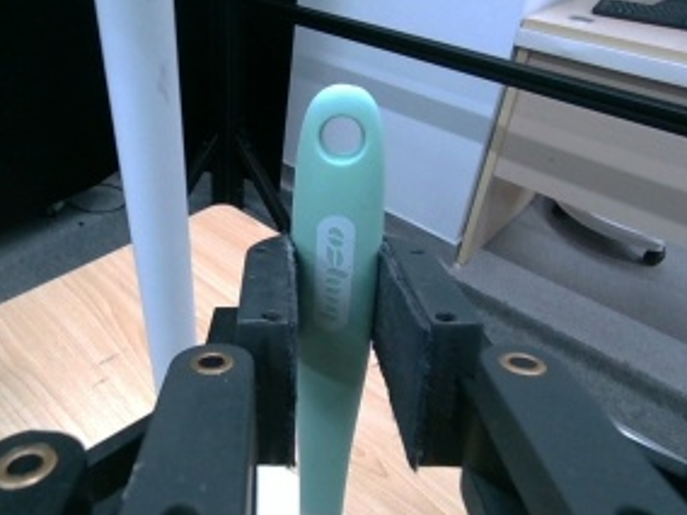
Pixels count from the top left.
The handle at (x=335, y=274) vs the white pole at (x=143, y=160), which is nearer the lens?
the handle
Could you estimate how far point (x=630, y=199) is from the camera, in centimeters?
135.2 cm
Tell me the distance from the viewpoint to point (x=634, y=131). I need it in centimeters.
128.5 cm
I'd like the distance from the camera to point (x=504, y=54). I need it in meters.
1.331 m
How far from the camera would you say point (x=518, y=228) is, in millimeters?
1950 mm
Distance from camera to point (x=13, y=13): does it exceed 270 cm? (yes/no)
no
